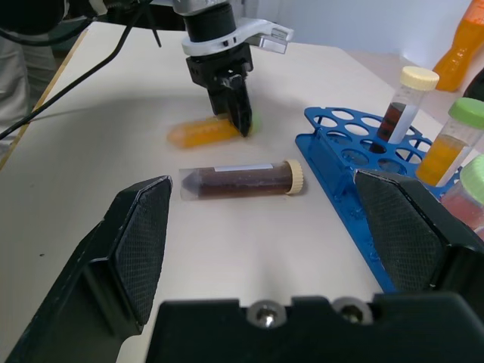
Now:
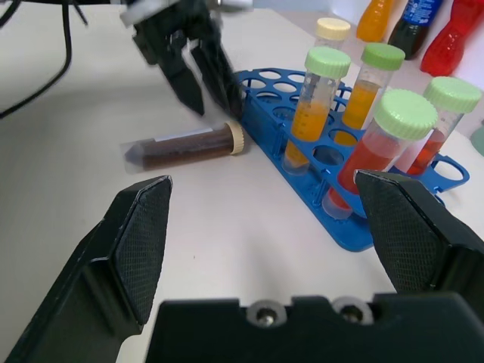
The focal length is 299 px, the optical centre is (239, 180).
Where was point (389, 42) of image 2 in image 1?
[466, 93]
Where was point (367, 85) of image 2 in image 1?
[450, 140]
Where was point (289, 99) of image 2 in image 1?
[359, 142]
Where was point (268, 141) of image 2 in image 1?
[331, 183]
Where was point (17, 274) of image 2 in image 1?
hidden
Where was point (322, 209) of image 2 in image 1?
hidden
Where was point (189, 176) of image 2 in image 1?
[242, 211]
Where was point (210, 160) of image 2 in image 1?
[265, 197]
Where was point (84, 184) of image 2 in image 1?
hidden
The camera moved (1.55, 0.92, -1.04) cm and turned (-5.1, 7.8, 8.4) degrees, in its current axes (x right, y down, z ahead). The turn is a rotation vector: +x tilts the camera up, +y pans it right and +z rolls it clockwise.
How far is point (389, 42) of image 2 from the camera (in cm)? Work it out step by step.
Match in image 1: (466, 93)
Lens distortion: small
With the camera's turn undone = (466, 93) rotated by (5.1, -7.8, -8.4) degrees = (398, 44)
Parallax in x = 398 - 389 = 9 px, too small to triangulate
Depth ≈ 60.5 cm
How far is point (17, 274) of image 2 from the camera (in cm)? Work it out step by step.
Match in image 1: hidden, so can't triangulate
Depth ≈ 19.0 cm
